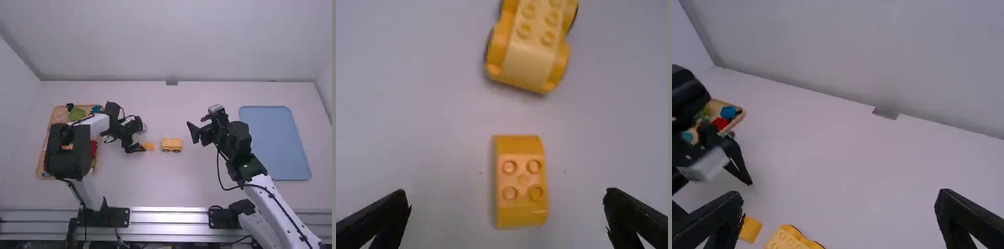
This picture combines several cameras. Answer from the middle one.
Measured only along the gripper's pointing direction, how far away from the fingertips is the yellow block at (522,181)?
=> The yellow block at (522,181): 3 centimetres.
